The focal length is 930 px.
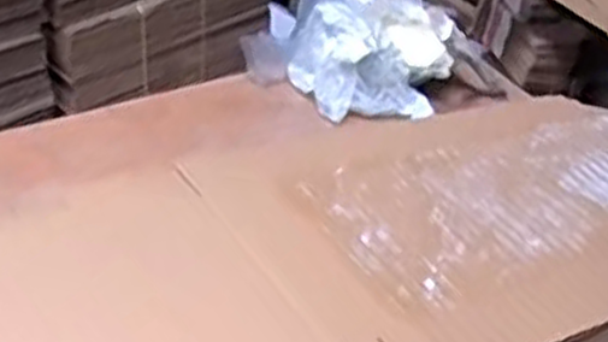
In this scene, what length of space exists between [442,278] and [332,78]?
43.5 centimetres

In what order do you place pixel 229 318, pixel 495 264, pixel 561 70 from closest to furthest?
pixel 229 318 < pixel 495 264 < pixel 561 70

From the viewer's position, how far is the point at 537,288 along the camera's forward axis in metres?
0.98

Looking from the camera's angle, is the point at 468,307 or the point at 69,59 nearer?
the point at 468,307

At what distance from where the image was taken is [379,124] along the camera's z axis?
129.3cm

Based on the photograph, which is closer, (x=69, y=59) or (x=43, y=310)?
(x=43, y=310)

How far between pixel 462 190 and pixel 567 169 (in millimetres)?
188

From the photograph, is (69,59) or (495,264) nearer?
(495,264)

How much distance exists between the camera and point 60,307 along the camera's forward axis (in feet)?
2.88

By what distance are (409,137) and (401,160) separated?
0.08 meters

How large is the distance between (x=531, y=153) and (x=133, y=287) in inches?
23.92

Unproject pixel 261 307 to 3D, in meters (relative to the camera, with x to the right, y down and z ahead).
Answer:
(-0.040, 0.130, 0.882)

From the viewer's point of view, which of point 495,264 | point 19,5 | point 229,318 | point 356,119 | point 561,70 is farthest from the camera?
point 561,70

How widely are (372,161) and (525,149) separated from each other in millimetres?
240

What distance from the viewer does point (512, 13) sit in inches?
78.75

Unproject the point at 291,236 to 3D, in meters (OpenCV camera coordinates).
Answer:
(-0.012, 0.068, 0.959)

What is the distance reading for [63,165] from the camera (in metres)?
1.16

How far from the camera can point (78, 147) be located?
46.66 inches

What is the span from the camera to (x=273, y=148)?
46.36 inches

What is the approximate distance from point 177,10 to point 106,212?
919mm

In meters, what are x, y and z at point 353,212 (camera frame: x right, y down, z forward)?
(0.055, 0.046, 1.034)

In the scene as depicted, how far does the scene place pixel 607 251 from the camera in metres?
1.07

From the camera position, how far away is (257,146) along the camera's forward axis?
119.8cm
